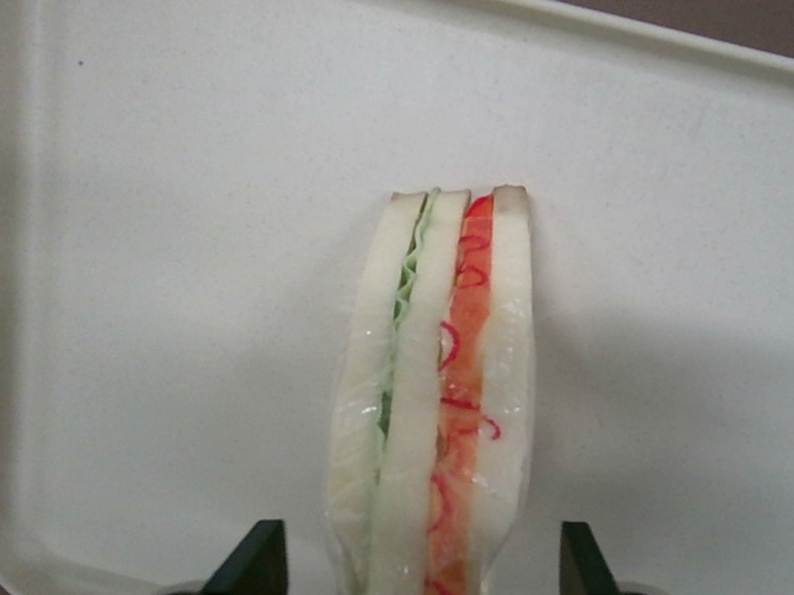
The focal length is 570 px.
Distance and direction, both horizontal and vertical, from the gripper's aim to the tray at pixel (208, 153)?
7.9 cm left, 11.6 cm up
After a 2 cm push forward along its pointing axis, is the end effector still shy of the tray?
yes
